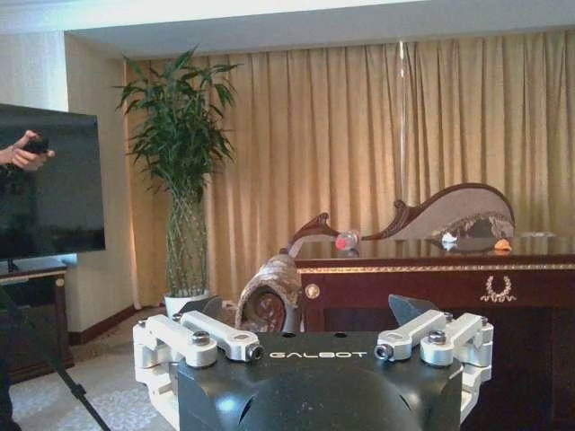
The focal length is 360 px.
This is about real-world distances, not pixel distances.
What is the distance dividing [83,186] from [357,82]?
2.348 meters

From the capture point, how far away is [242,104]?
3.201 metres

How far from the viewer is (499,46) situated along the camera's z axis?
3.027 m

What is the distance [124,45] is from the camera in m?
2.798

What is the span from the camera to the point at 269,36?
9.126 feet

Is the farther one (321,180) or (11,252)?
(321,180)

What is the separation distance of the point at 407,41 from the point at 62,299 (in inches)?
130.20

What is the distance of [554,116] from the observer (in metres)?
3.015

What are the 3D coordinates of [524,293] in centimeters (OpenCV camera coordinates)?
(68.2, 21.1, 101.9)

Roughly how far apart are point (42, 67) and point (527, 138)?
153.63 inches

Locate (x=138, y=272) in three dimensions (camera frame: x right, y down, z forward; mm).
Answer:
(-1414, 490, 3316)

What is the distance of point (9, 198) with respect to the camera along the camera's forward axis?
208.5 centimetres

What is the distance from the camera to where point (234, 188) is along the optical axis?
324.1 centimetres

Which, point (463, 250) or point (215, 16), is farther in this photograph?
point (215, 16)

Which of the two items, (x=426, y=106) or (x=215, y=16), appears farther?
(x=426, y=106)

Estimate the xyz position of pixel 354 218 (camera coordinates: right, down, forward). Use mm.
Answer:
(584, -17, 3170)

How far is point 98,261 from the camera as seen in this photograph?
9.237 ft

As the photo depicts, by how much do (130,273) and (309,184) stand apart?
1.845m

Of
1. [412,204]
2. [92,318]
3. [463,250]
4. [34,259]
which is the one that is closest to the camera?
[463,250]

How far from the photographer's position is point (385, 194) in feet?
10.242

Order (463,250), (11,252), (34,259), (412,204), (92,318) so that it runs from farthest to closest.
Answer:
(412,204) > (92,318) > (34,259) > (11,252) > (463,250)

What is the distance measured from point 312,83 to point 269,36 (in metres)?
0.563

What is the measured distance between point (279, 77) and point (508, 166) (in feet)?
7.068
